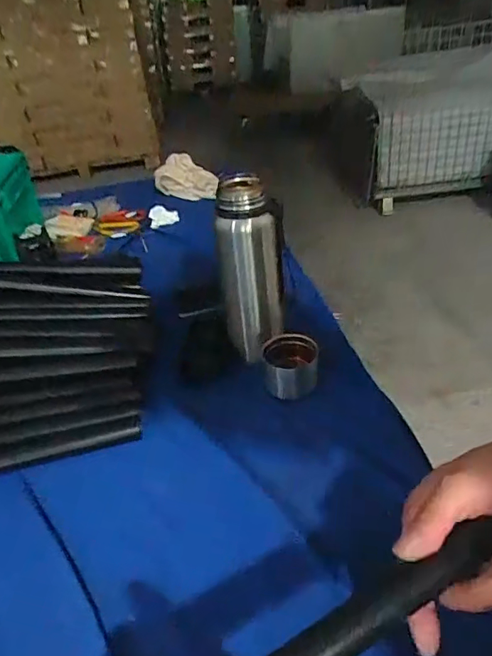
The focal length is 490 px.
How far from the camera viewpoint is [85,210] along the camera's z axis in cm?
106.3

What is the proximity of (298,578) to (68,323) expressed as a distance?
0.425 meters

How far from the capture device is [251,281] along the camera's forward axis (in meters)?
0.556

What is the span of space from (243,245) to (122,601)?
0.348 meters

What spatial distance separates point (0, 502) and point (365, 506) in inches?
13.35

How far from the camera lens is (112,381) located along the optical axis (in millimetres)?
568

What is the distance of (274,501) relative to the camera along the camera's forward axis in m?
0.435

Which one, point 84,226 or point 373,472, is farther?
point 84,226

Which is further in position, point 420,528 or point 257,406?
point 257,406

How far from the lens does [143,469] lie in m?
0.480

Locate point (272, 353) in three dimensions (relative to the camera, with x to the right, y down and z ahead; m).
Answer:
(0.031, 0.030, 0.561)

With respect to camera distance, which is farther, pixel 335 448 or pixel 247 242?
pixel 247 242

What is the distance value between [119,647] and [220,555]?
9.6 cm

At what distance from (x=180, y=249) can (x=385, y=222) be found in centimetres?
197.2

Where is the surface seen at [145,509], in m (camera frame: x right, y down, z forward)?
(-0.092, 0.166, 0.449)

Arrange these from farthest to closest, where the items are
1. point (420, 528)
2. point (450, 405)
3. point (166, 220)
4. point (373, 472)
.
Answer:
1. point (450, 405)
2. point (166, 220)
3. point (373, 472)
4. point (420, 528)

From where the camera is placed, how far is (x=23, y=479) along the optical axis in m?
0.482

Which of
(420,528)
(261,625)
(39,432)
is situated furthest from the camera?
(39,432)

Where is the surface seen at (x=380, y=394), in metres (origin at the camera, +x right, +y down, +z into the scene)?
(0.149, 0.073, 0.541)

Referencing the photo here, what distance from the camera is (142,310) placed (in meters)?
0.677

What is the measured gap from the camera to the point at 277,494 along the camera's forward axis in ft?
1.448

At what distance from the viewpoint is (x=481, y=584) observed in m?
0.297

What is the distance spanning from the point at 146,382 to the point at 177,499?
159mm
